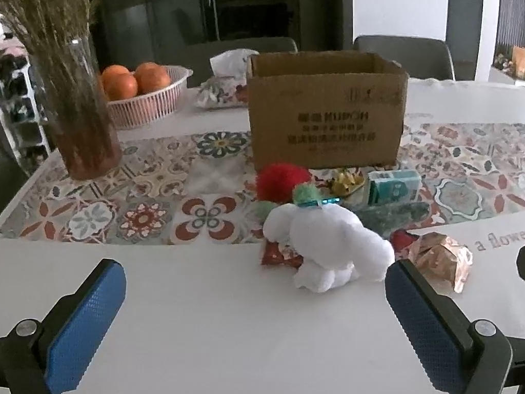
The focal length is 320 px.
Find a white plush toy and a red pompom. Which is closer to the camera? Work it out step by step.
White plush toy: at (340, 250), depth ~ 25.8 cm
Red pompom: at (277, 181), depth ~ 37.5 cm
Comparison: 25.8 < 37.5
Answer: white plush toy
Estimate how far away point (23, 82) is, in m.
1.442
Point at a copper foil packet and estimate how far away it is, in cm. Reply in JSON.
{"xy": [439, 255], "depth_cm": 28.9}
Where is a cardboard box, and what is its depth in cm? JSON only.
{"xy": [320, 109], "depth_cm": 42.9}
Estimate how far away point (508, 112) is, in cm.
63.8
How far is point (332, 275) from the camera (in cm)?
28.1
